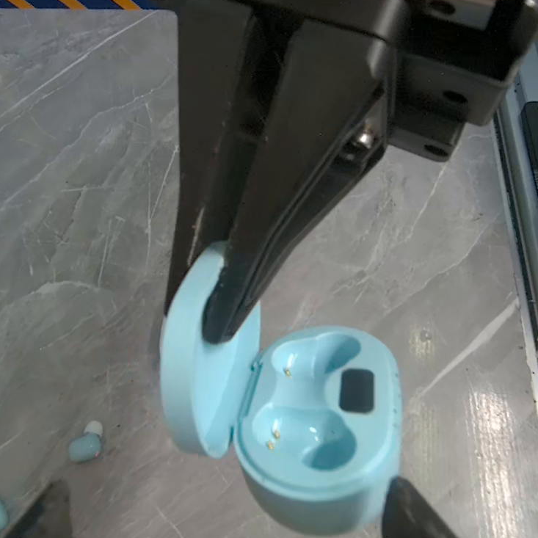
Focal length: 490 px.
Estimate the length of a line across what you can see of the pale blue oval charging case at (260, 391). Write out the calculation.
Physical size ≈ 6.3 cm
Edge pixels: (162, 334), (398, 471)
Size in pixels = √((398 - 162)² + (471 - 334)²) = 273 px
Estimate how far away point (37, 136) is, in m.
0.518
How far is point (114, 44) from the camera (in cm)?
59.2
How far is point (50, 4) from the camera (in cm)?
72.6
